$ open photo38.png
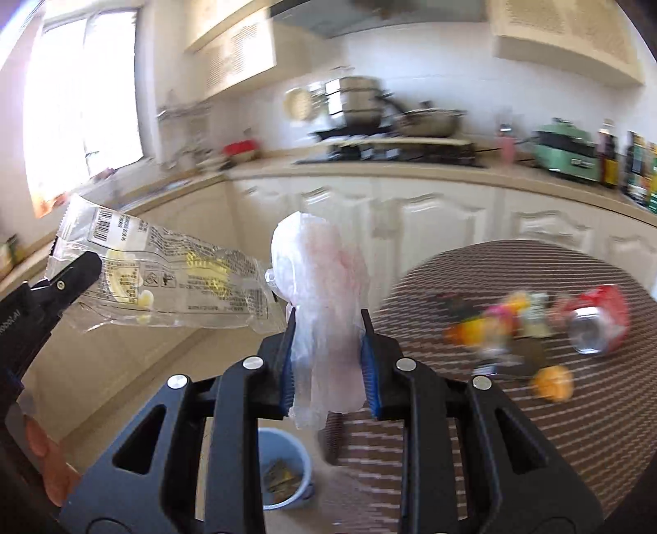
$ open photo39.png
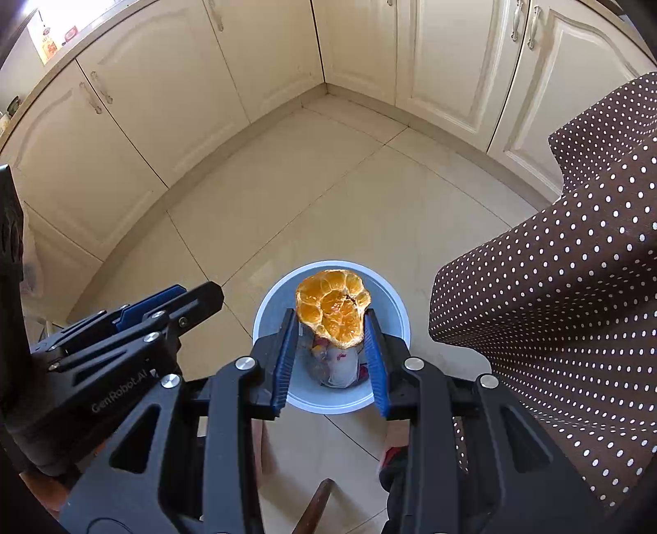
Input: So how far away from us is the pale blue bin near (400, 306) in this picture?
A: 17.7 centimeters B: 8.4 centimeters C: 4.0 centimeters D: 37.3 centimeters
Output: D
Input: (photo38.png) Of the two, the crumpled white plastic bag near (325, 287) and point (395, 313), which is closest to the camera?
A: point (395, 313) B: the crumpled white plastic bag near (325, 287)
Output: B
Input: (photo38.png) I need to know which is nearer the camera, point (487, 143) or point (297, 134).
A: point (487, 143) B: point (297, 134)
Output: A
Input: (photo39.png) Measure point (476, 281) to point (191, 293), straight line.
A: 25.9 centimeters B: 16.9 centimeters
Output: A
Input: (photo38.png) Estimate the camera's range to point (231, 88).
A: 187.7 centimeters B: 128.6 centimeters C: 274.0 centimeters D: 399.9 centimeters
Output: B
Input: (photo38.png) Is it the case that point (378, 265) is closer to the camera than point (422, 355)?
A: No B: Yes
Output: A
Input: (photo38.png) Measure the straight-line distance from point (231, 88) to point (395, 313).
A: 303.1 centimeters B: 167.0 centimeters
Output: B
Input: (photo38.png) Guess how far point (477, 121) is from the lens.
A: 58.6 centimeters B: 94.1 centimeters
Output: B
